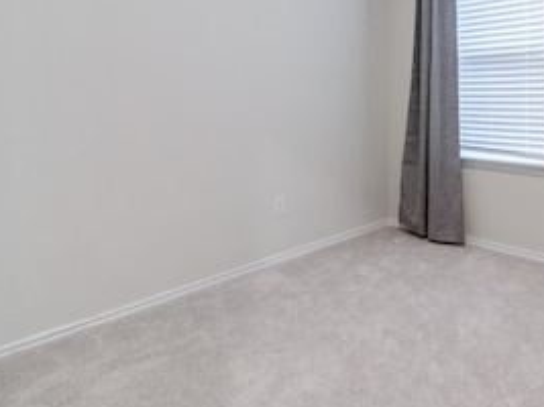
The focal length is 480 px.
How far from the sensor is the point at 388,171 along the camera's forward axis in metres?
3.67

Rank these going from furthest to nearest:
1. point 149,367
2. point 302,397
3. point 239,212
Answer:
point 239,212 > point 149,367 > point 302,397

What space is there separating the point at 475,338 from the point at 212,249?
1492 mm

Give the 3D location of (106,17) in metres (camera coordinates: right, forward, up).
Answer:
(-0.73, 2.36, 0.89)

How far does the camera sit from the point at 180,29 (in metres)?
2.56

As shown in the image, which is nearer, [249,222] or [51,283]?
[51,283]

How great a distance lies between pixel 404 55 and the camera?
3372mm

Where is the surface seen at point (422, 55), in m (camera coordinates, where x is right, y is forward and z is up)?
(1.04, 3.07, 1.03)

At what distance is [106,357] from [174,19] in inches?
60.2

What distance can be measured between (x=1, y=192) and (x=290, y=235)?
4.93 ft

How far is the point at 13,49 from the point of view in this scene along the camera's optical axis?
2198 mm

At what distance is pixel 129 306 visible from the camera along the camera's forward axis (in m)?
2.69

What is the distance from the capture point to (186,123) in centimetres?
270

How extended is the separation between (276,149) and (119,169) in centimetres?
89

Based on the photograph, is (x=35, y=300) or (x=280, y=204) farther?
(x=280, y=204)

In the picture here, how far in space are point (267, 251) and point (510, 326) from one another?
4.97ft

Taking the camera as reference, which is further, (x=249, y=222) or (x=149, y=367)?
(x=249, y=222)

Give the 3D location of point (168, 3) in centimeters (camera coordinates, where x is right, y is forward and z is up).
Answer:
(-50, 249, 103)

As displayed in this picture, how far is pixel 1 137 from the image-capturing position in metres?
2.25

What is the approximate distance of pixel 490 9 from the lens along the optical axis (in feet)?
8.87

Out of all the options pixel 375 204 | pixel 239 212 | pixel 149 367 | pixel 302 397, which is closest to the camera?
pixel 302 397

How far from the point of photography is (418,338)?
209cm

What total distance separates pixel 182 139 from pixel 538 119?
205cm
